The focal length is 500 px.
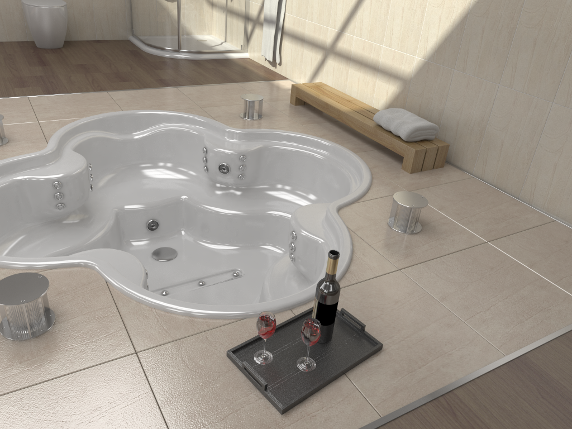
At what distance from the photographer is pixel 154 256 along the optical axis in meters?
2.89

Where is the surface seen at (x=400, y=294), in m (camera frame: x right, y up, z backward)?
(0.41, -0.28, -1.75)

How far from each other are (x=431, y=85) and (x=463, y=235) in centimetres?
112

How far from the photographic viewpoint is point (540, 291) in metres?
1.84

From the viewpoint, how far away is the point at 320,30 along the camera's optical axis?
12.1ft

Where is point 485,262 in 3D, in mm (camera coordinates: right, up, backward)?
(800, -191, -1984)

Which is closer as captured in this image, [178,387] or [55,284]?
[178,387]

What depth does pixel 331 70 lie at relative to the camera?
3680mm

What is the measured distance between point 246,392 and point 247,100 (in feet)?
7.31

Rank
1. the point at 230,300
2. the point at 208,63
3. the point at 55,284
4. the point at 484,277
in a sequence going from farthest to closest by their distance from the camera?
the point at 208,63 → the point at 230,300 → the point at 484,277 → the point at 55,284

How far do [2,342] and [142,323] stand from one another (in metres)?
0.38

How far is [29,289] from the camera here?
55.4 inches

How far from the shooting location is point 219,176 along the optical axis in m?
2.97

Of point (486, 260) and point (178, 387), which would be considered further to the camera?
point (486, 260)

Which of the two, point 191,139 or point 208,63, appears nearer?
point 191,139

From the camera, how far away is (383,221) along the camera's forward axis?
2.20m

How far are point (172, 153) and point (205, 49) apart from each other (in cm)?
174

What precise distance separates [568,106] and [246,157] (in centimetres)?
166

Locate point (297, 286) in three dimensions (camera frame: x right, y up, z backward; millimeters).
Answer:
(54, -338, -2336)

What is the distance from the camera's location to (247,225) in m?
3.01

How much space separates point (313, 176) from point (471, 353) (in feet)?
5.51

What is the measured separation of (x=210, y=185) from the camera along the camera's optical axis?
123 inches

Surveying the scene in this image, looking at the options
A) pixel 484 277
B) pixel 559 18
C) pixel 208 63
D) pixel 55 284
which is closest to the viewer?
pixel 55 284
